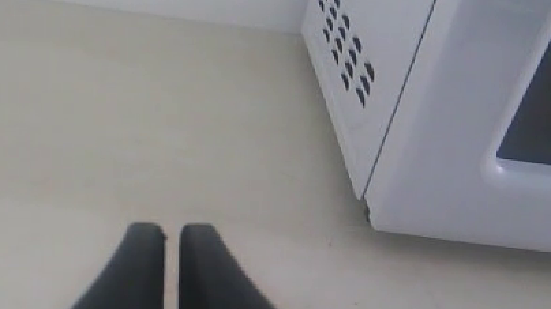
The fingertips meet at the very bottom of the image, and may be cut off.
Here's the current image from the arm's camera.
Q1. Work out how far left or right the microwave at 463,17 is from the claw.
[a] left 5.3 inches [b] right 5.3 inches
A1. b

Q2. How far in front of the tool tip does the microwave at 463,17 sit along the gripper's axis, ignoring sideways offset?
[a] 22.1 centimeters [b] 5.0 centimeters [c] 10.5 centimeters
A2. a

